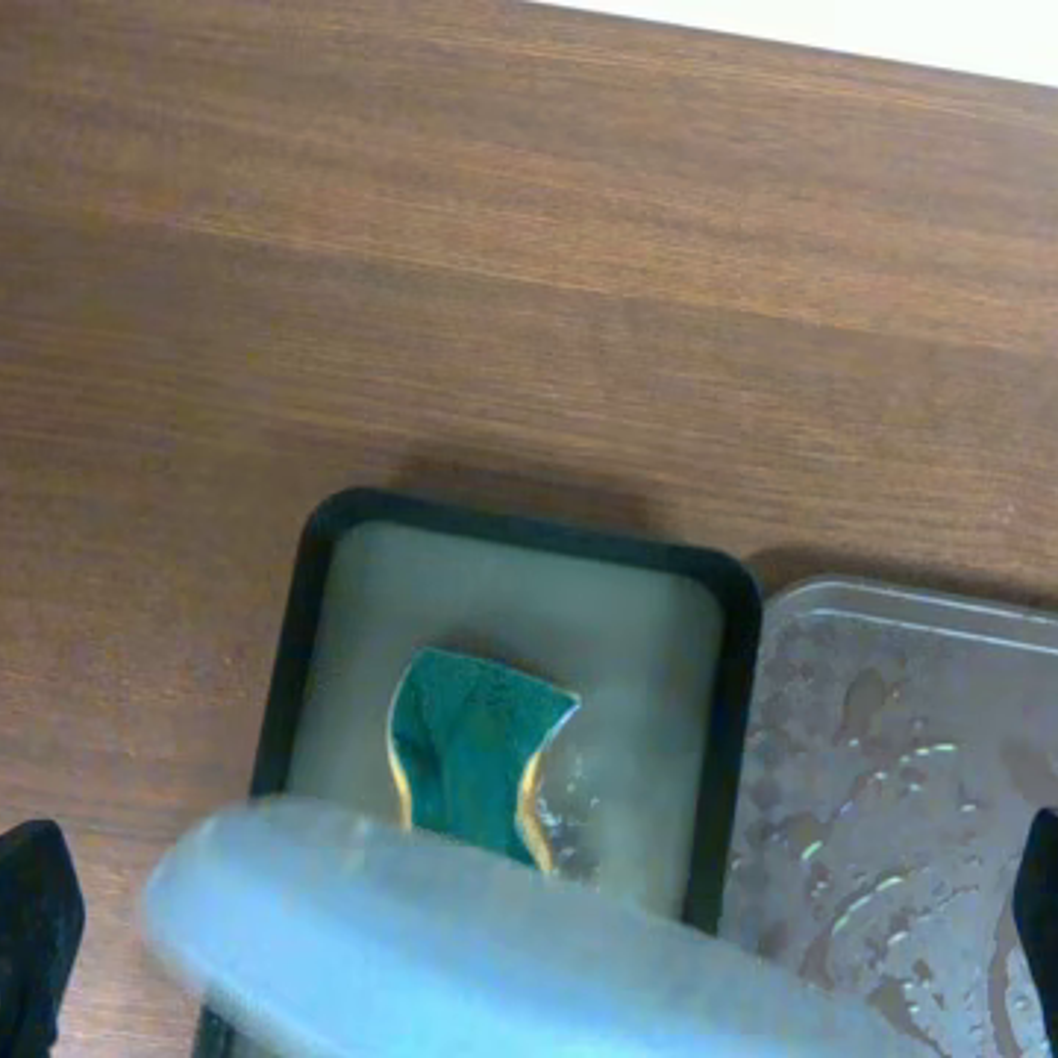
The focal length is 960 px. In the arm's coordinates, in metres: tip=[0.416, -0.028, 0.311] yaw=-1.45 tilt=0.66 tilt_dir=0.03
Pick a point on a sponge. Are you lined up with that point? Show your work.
Sponge: pixel (477, 715)
Going straight down, the gripper lands at: (498, 758)
Offset right in the image ≈ -0.009 m
Offset up in the image ≈ 0.016 m
Image right, in the arm's axes = (cos(yaw), sin(yaw)) = (cos(-1.45), sin(-1.45)) = (0.121, -0.993)
Image up, in the arm's axes = (-sin(yaw), cos(yaw)) = (0.993, 0.121)
Move = offset right × image right + offset up × image up = -0.009 × (0.121, -0.993) + 0.016 × (0.993, 0.121) = (0.015, 0.011) m
Goal = tip + move = (0.416, -0.028) + (0.015, 0.011) = (0.431, -0.017) m
Length of the move = √(0.015² + 0.011²) = 0.019 m
Lined up (within 0.02 m)? 0.019 < 0.02, so yes
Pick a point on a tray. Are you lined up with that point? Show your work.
Tray: pixel (953, 715)
Going straight down, the gripper lands at: (498, 758)
Offset right in the image ≈ 0.203 m
Offset up in the image ≈ 0.019 m
Image right, in the arm's axes = (cos(yaw), sin(yaw)) = (cos(-1.45), sin(-1.45)) = (0.121, -0.993)
Image up, in the arm's axes = (-sin(yaw), cos(yaw)) = (0.993, 0.121)
Move = offset right × image right + offset up × image up = 0.203 × (0.121, -0.993) + 0.019 × (0.993, 0.121) = (0.043, -0.199) m
Goal = tip + move = (0.416, -0.028) + (0.043, -0.199) = (0.459, -0.227) m
Length of the move = √(0.043² + (-0.199)²) = 0.204 m
Lined up (within 0.02 m)? 0.204 ≥ 0.02, so no
